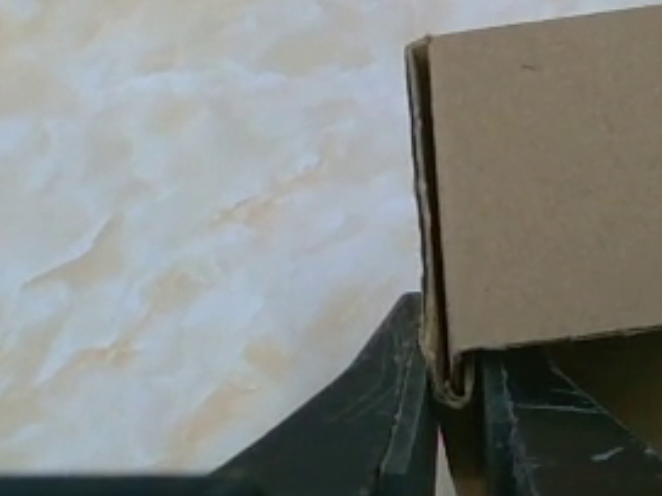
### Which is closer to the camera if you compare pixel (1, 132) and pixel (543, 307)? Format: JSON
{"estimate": "pixel (543, 307)"}

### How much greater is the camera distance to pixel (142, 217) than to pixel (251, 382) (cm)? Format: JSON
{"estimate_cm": 3.2}

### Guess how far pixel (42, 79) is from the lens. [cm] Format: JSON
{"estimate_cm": 28.1}

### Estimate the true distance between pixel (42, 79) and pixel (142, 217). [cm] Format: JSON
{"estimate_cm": 6.5}

